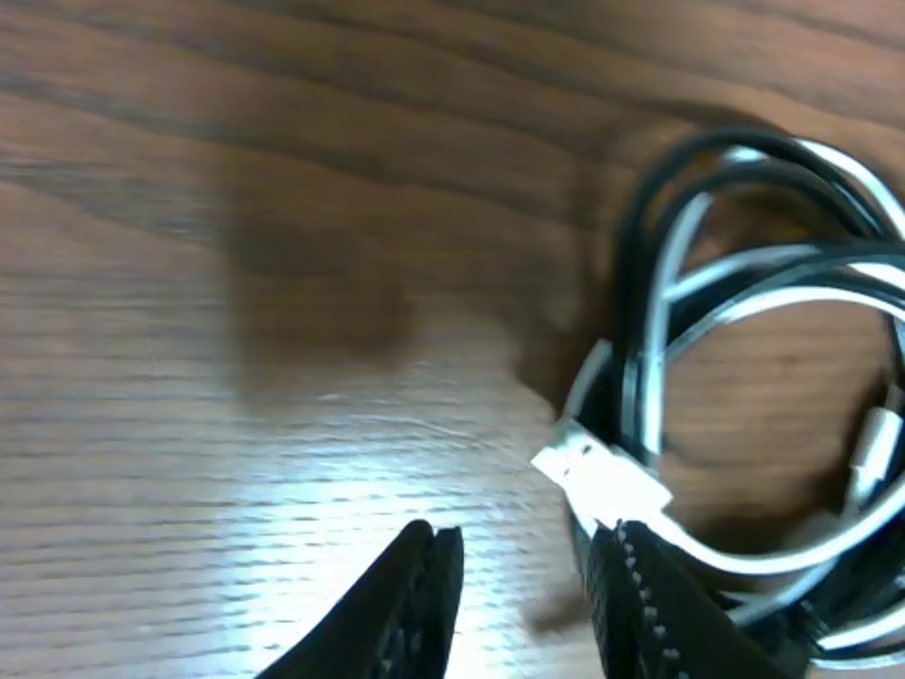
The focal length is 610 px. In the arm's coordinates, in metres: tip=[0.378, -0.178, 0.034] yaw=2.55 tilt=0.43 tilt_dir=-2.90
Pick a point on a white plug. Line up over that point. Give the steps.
White plug: at (600, 481)
Where the gripper would land: (468, 466)
Offset right in the image ≈ 0.021 m
Offset up in the image ≈ 0.003 m
Image right, in the arm's axes = (cos(yaw), sin(yaw)) = (cos(2.55), sin(2.55)) = (-0.830, 0.558)
Image up, in the arm's axes = (-sin(yaw), cos(yaw)) = (-0.558, -0.830)
Move = offset right * image right + offset up * image up = 0.021 * (-0.830, 0.558) + 0.003 * (-0.558, -0.830) = (-0.019, 0.009) m
Goal = tip + move = (0.378, -0.178) + (-0.019, 0.009) = (0.359, -0.169) m
Distance to move = sqrt((-0.019)^2 + 0.009^2) = 0.021 m
Lined up before the move (within 0.02 m)? 0.021 >= 0.02, so no
